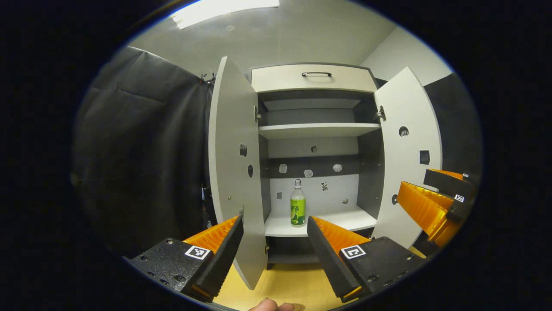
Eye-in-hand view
Query: distance from camera to the spot at pixel (217, 84)? Roughly is fine.
Result: 0.21 m, roughly.
Query: Depth estimate for the spot at pixel (305, 160), please. Roughly is fine.
Result: About 0.68 m from the camera.
Query: what is distance of the spot at pixel (168, 175) to the camera
Roughly is fine.
Result: Close to 0.49 m.
Query: How far from the camera would you say the spot at pixel (323, 233) is? Roughly is fine.
Result: Looks like 0.10 m.
